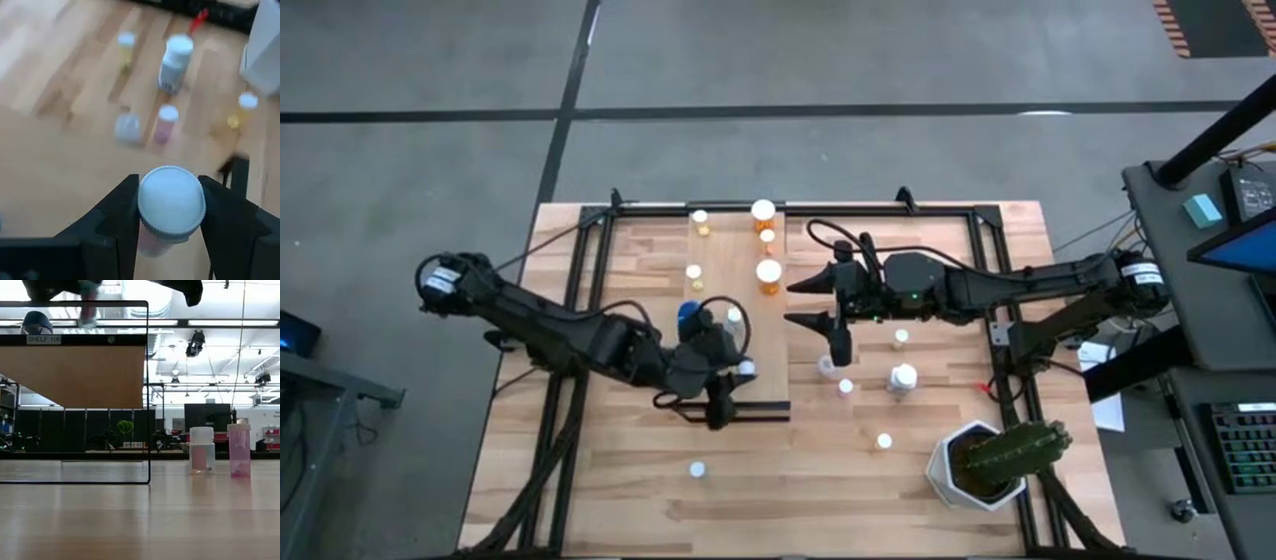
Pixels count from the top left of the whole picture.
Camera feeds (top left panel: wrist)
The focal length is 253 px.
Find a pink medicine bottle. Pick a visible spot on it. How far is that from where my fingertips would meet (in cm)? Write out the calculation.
Where the fingertips would meet: pixel (169, 186), depth ≈ 11.0 cm
Pink medicine bottle: pixel (171, 204), depth ≈ 8.6 cm
Ahead = object depth - fingertip depth = 8.6 - 11.0 = -2.4 cm
Right of the fingertips ≈ -0.1 cm
Down from the fingertips ≈ 0.2 cm
Straight-line distance = sqrt(ahead^2 + right^2 + down^2) = sqrt((-2.4)^2 + (-0.1)^2 + 0.2^2) = 2.4 cm
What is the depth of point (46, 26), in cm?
48.5
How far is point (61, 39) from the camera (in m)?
0.471
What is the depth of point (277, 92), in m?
0.442
